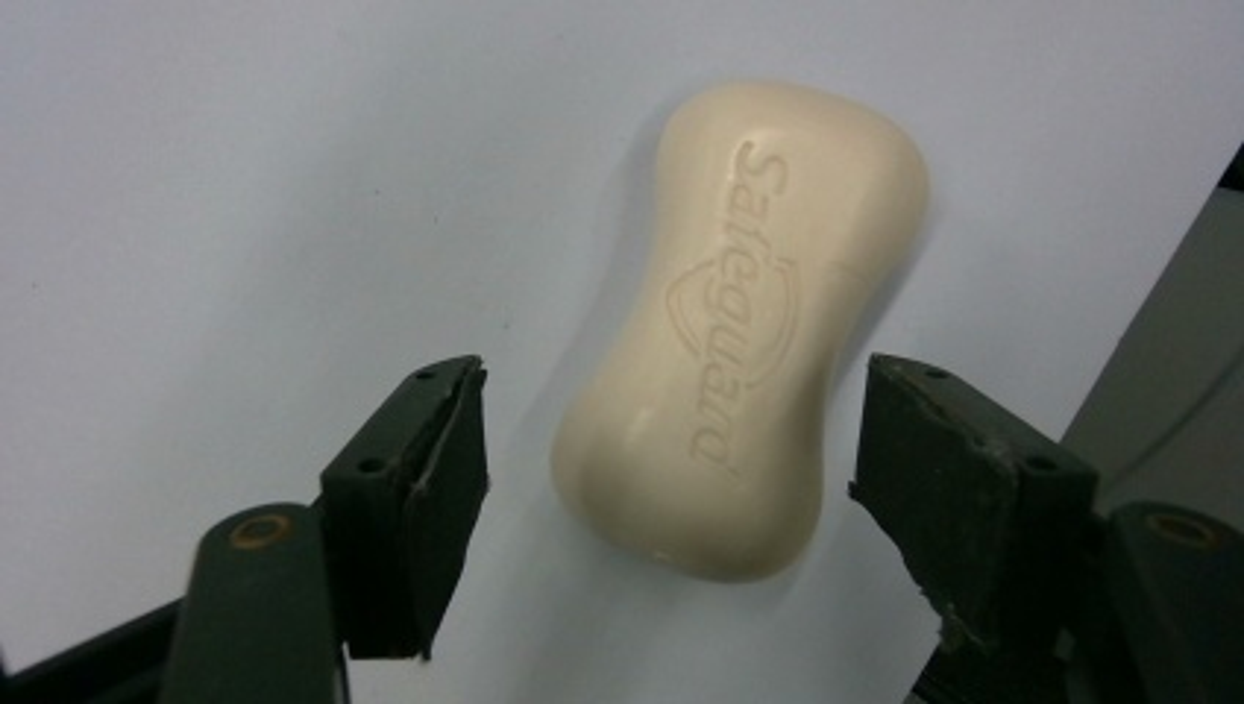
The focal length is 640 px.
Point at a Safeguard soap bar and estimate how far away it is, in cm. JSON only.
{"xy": [740, 327], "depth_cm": 11.9}
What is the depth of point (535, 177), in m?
0.165
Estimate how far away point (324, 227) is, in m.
0.174
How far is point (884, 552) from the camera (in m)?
0.146
